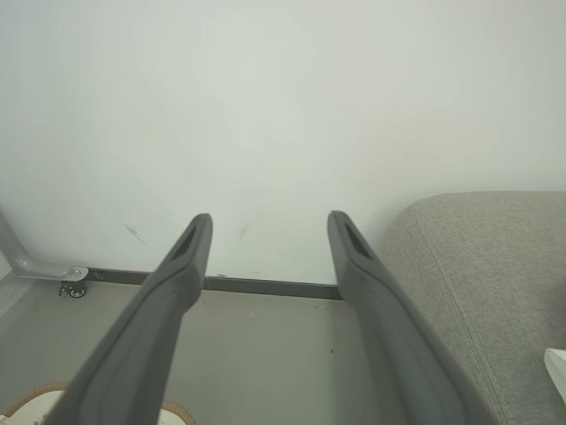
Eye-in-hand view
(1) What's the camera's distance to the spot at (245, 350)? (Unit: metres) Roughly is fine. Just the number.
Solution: 0.59
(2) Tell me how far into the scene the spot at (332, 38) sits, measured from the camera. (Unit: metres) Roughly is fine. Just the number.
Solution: 0.39
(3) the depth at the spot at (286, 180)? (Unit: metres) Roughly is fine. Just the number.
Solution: 0.52
